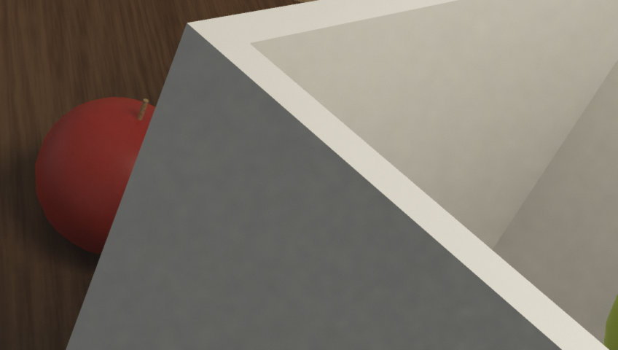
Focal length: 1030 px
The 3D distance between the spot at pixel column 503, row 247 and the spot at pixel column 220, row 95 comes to 0.332m.
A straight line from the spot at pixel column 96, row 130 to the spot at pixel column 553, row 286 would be 0.237m long.
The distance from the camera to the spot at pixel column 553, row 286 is 0.514m.
